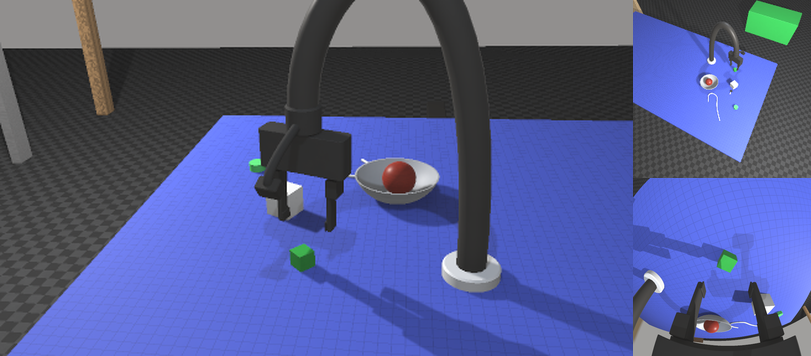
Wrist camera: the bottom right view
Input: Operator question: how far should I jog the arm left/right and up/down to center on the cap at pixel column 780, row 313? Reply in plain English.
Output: The move is 26.3 centimeters right and 26.4 centimeters down.
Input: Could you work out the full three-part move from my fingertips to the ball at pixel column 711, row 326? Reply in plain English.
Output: 6.3 centimeters left, 24.4 centimeters down and 1.2 centimeters forward to get there.
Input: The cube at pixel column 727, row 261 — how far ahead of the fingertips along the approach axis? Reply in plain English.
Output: Estimated 3.9 centimeters.
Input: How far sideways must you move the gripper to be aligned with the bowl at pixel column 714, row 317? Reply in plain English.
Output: 4.7 centimeters left, approximately.
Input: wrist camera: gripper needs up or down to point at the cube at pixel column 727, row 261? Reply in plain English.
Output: It's up.
